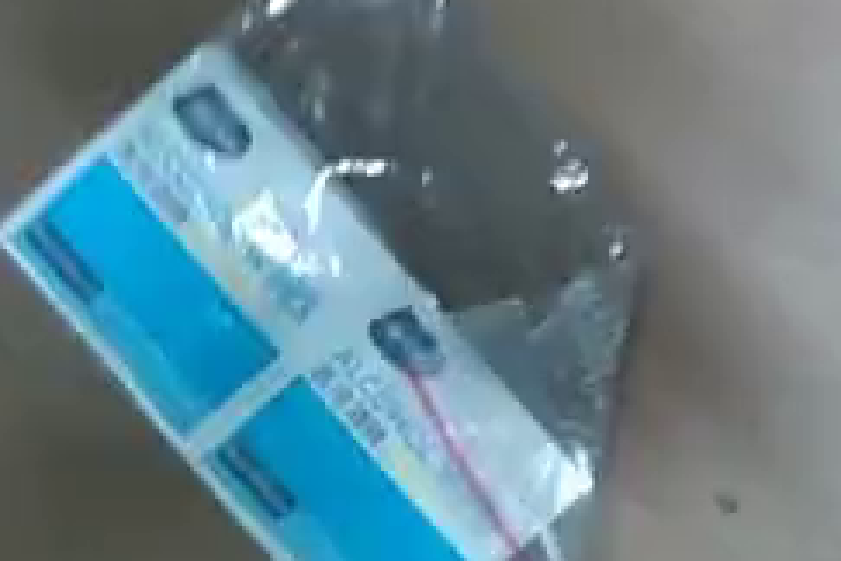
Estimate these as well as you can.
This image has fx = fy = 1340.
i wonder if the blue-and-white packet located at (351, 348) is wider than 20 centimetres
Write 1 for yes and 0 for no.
0
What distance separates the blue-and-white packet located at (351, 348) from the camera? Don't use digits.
twenty-five centimetres
